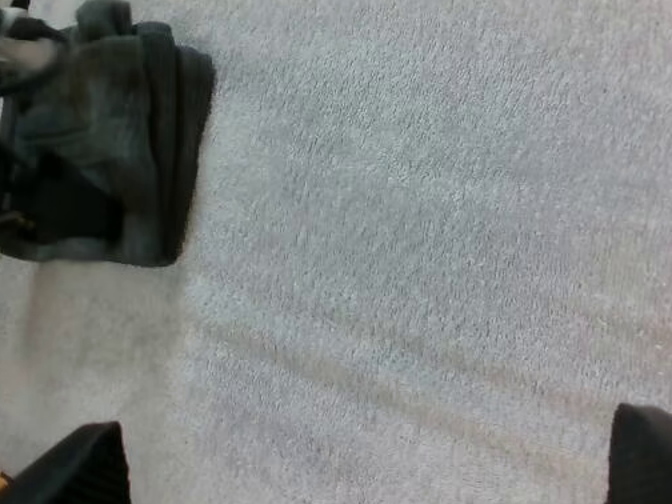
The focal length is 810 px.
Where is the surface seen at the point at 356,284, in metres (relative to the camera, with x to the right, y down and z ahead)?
(0.012, 0.018, 0.454)

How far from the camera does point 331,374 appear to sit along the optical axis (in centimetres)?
45.0

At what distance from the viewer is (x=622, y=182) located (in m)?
0.386

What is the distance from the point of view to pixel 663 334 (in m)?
0.358

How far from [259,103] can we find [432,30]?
12.5 cm

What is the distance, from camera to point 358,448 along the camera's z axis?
1.408 feet

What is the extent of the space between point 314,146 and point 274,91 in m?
0.055

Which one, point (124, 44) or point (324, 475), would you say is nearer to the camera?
point (324, 475)

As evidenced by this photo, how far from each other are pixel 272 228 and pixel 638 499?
0.408 m

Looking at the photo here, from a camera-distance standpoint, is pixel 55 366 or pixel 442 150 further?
pixel 55 366

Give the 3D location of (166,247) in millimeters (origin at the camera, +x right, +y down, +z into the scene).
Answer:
(-113, -3, 537)

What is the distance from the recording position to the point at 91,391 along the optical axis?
555mm

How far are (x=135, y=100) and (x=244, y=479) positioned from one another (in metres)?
0.243

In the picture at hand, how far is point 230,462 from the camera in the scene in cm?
47.5

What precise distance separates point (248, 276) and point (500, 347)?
0.565ft

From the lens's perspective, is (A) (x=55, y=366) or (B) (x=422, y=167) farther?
(A) (x=55, y=366)

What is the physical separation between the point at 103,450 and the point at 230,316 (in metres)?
0.404

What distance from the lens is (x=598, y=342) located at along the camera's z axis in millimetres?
373

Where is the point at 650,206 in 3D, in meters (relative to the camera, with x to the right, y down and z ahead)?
(0.143, -0.021, 0.376)

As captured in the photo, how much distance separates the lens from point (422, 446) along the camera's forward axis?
0.409 metres

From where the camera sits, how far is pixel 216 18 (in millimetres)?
574
